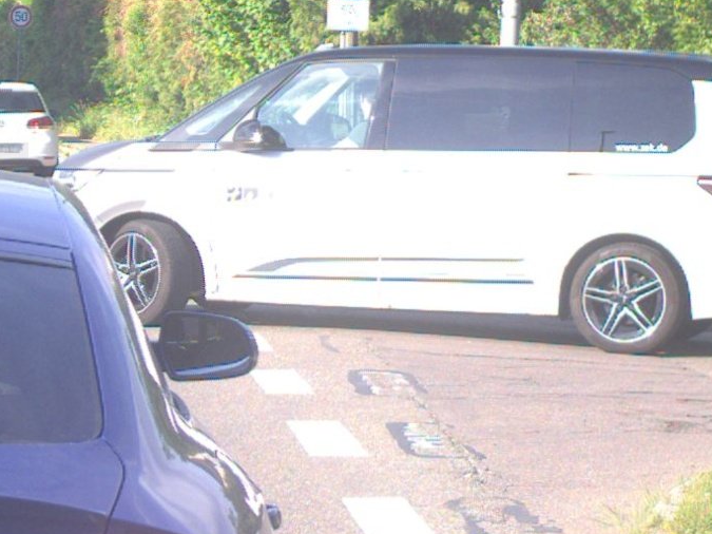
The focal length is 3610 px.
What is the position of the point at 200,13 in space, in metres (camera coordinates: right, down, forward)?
(-2.99, -4.87, 69.72)

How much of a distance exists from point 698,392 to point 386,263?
143 inches

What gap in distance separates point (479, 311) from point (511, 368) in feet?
7.35

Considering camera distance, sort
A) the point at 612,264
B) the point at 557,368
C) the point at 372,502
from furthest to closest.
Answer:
1. the point at 612,264
2. the point at 557,368
3. the point at 372,502

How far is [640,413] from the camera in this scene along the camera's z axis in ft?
59.6

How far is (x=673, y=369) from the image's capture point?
70.1ft

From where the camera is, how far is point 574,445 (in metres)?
15.9

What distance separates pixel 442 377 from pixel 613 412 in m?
1.63

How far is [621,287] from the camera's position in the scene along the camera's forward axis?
22.6 metres

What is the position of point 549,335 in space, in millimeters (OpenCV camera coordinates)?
(1261, 439, 23805)

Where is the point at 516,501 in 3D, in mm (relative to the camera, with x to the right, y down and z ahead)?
(601, 873, 13636)

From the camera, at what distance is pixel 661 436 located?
16930 mm

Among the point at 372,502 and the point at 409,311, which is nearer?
the point at 372,502

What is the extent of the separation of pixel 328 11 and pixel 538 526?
131ft

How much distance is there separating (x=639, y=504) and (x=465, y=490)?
2.21 ft

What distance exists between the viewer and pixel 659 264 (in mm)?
22503

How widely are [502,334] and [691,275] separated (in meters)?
1.48

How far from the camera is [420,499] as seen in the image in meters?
13.6

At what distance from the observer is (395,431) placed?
16212 millimetres

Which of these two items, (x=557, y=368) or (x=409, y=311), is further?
(x=409, y=311)

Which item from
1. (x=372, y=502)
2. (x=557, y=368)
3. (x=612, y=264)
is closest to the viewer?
(x=372, y=502)

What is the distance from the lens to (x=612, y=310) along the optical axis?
2258 cm
